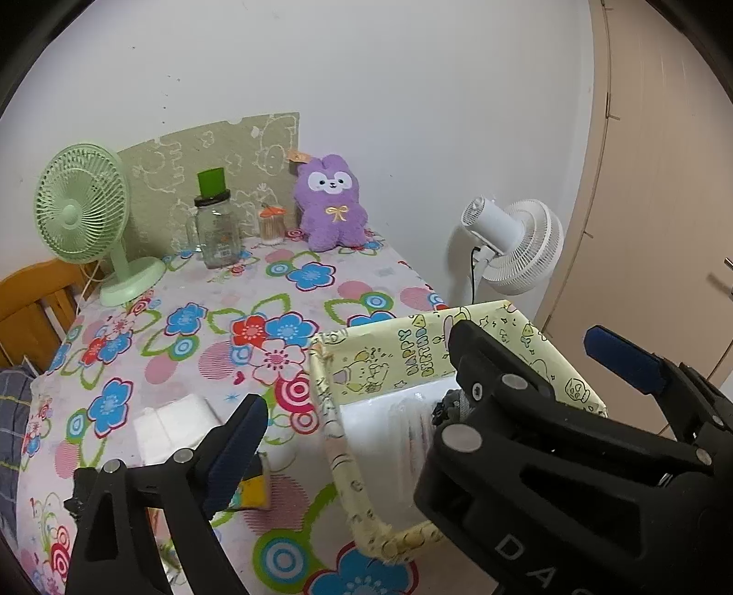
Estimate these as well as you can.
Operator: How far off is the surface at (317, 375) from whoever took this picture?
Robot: 17.4 cm
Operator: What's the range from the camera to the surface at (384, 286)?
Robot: 44.8 cm
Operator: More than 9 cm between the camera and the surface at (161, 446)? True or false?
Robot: true
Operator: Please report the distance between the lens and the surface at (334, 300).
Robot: 41.3 cm
